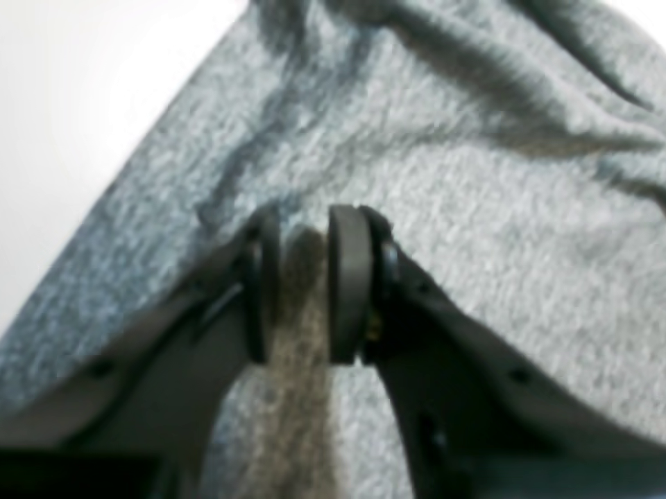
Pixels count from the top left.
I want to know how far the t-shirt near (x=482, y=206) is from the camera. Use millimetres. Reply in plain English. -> Measured from the camera, the t-shirt near (x=482, y=206) is 151 millimetres away.
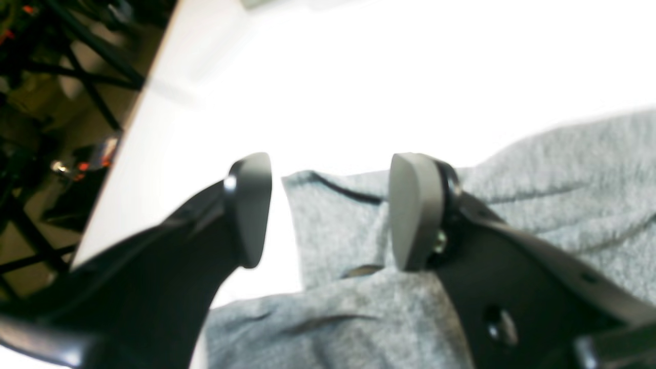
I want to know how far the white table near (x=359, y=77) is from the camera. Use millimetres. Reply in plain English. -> Measured from the camera, the white table near (x=359, y=77) is 292 millimetres away.
